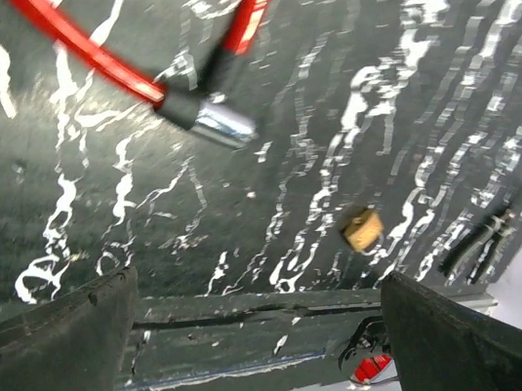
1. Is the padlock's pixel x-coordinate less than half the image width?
no
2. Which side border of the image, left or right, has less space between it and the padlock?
right
